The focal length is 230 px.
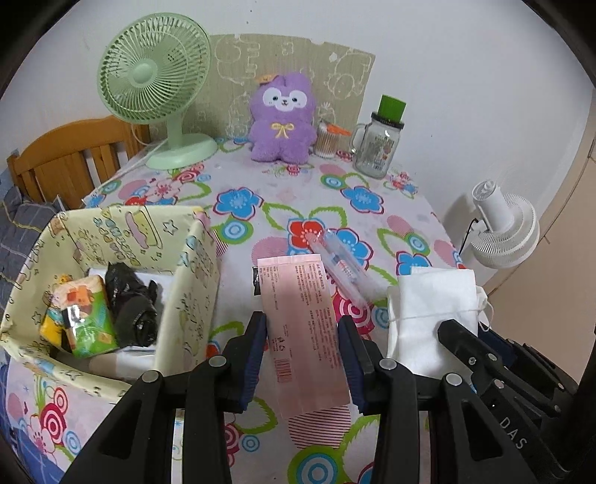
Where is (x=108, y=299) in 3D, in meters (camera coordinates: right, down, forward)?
(-0.188, 0.038, 0.164)

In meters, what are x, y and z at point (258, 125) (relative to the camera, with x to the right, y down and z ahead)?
(-0.083, -0.270, 0.397)

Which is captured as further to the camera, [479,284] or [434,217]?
[479,284]

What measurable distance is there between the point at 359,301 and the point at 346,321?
0.477ft

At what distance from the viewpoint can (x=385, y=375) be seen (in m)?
0.070

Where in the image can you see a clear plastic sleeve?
(337, 268)

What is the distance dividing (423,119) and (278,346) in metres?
0.654

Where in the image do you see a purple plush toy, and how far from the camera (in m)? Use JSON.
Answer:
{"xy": [281, 119], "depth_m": 0.385}

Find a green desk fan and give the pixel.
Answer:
(156, 86)

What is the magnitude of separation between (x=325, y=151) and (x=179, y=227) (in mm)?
414

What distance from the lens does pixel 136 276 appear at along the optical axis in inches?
8.01

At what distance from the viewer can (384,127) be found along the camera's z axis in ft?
1.252

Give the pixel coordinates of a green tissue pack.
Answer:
(87, 317)

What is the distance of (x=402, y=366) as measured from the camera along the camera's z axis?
2.91 inches

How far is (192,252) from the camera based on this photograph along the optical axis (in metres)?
0.143

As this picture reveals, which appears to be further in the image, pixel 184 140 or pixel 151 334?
pixel 184 140

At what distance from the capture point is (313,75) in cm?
40.4

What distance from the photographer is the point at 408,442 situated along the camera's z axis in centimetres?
4.1

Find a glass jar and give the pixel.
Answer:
[376,145]

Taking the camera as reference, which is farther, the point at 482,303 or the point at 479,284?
the point at 479,284

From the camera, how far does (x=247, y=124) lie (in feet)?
1.624

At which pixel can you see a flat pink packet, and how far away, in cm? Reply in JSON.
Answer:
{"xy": [301, 328], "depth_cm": 12.0}

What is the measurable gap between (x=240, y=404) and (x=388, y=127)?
0.485 m
